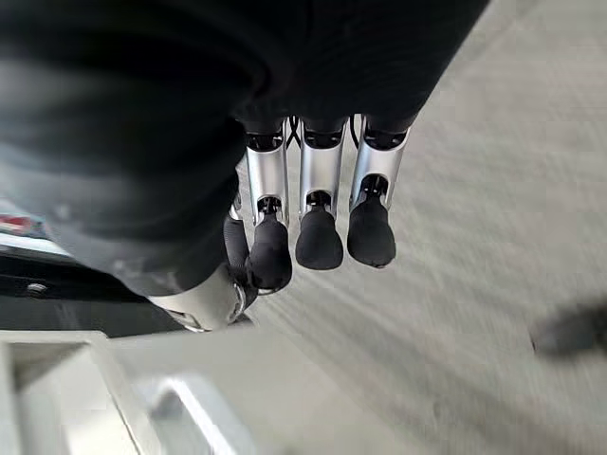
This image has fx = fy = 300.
Operator: Along the viewing direction, how far away is point (481, 246)? Round it.
Robot: About 53 centimetres from the camera.
Operator: Point (424, 295) or point (256, 168): which one is farther away from the camera?
Robot: Point (424, 295) lies farther out.
Operator: Which one is deeper in the image, point (448, 172) or point (164, 221)?
Robot: Probably point (448, 172).
Operator: So how far away from us is point (526, 72) in this picture? Round it.
Robot: It's 54 centimetres away.
